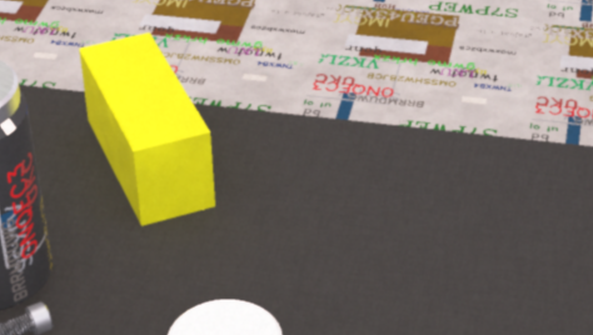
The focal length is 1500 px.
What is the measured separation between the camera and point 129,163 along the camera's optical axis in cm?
99.0

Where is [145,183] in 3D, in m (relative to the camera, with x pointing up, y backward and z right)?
(-0.010, -0.986, -0.099)

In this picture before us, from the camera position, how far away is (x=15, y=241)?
0.913 meters

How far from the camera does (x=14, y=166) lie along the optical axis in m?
0.885

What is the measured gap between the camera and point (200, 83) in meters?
2.483

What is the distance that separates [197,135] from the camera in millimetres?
979

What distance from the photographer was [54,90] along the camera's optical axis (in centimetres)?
113.5

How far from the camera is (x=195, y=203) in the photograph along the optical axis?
101.2cm

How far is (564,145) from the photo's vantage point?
3.505ft

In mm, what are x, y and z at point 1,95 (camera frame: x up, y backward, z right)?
(41, -867, -170)

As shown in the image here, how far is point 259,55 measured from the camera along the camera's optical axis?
254.4 centimetres
